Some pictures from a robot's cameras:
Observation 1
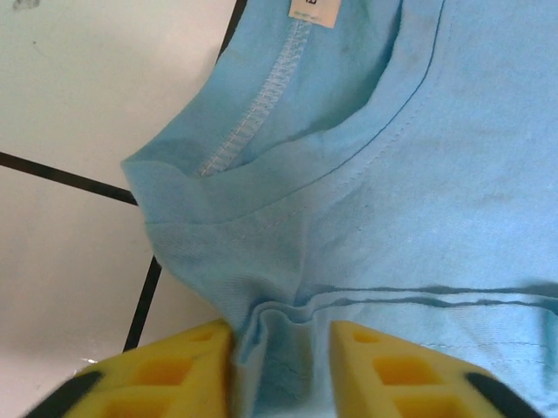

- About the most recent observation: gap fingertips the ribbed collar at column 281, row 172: 50 millimetres
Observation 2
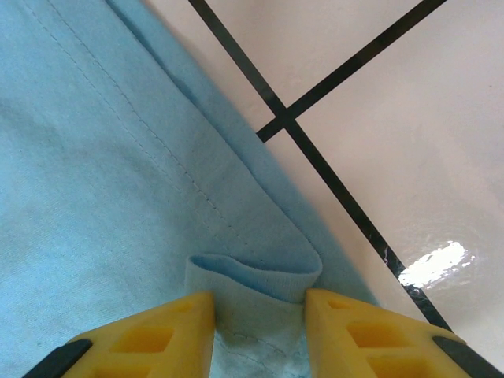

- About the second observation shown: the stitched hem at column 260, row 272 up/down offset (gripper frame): up: 11 millimetres
